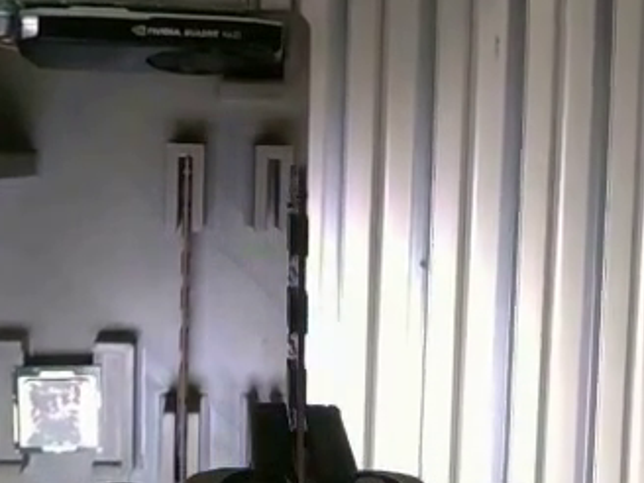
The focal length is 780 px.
Find the real distance, not the image one, between point (x=415, y=407) and the grey holder seen at (x=103, y=279). Measure in mm. Just the number.

150

Compute the depth of point (x=415, y=407) in camera coordinates. Measure in mm. Just the number.

360

Find the depth of the grey holder seen at (x=103, y=279). Measure in mm. Just the number.

327

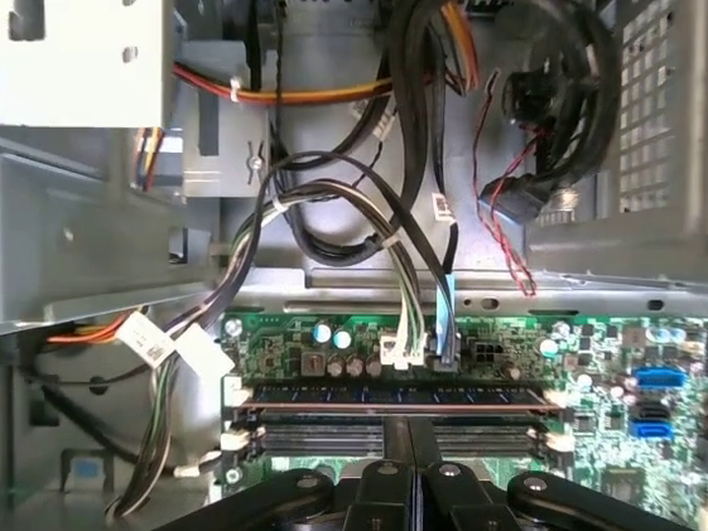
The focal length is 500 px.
Find the real distance, not the image one, between the motherboard seen at (x=600, y=350) and the long dark strip seen at (x=398, y=400). Measure in mm. Just the number.

104

Compute the depth of the long dark strip seen at (x=398, y=400) in camera coordinates. Measure in mm. Just the number.

215

Find the depth of the motherboard seen at (x=600, y=350). Measure in mm. Just the number.

235

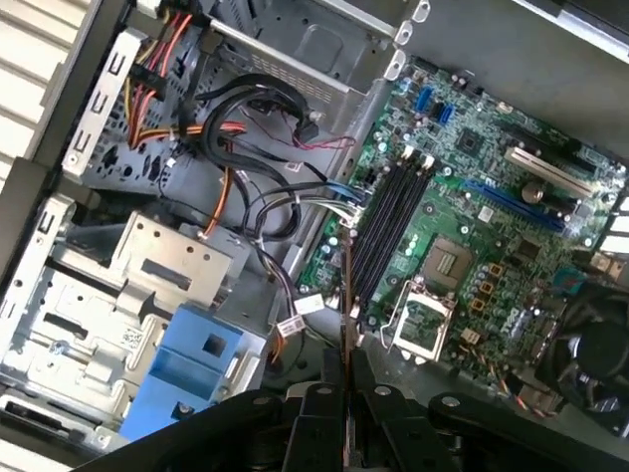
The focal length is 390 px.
Find the real distance, not the image one, between point (x=20, y=161) and point (x=542, y=147). Measure in mm. Just the number.

400

Compute the depth of point (x=449, y=212) in camera coordinates. Measure in mm. Just the number.

368

Find the depth of point (x=20, y=161). Measure in mm. Just the number.

199

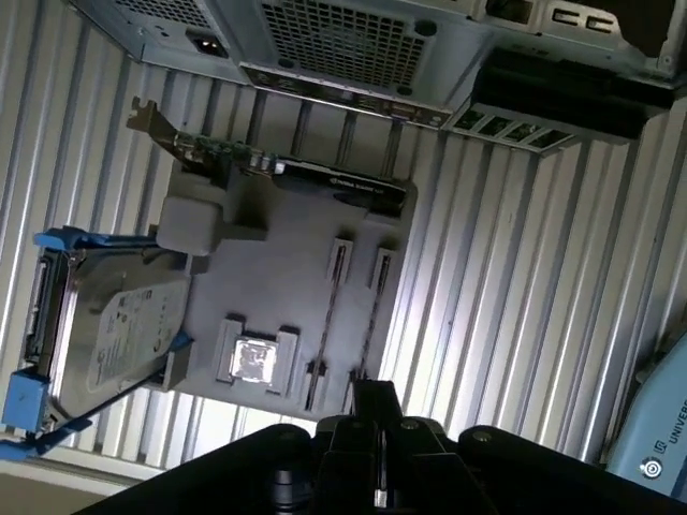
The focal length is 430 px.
Find the real distance, not the image one, between the metal bracket seen at (x=162, y=130) and the small silver processor chip seen at (x=256, y=359). Measure in mm. Just the number.

189

Compute the depth of the grey holder plate seen at (x=274, y=274) in camera coordinates. Measure in mm. Just the number.

355

Find the depth of the metal bracket seen at (x=162, y=130). Measure in mm. Just the number.

252

